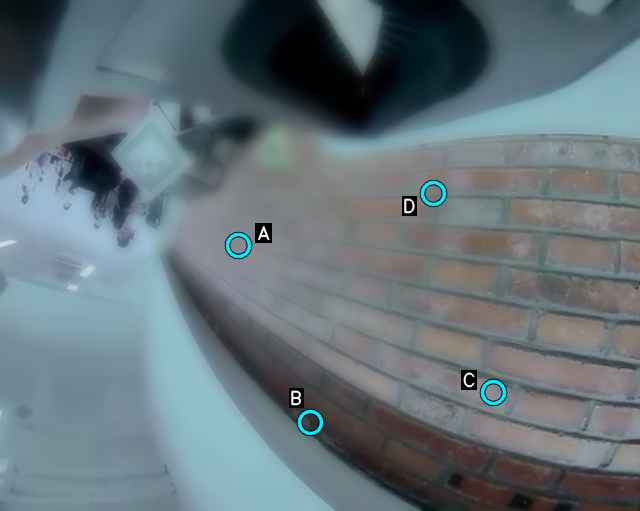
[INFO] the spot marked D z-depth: 369mm
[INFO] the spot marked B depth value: 467mm
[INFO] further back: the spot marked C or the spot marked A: the spot marked A
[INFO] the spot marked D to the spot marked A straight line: 825mm
